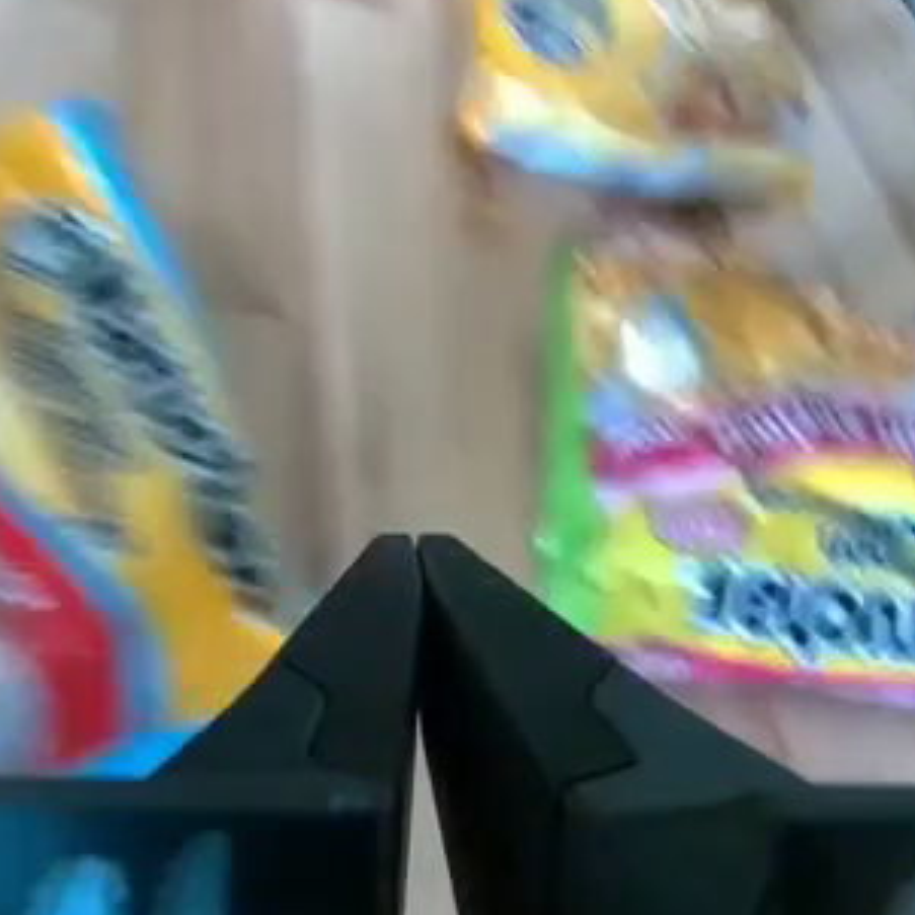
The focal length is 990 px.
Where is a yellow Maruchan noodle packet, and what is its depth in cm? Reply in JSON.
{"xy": [636, 71], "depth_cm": 29.0}
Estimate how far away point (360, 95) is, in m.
0.295
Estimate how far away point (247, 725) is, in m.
0.064
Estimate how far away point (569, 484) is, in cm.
21.2
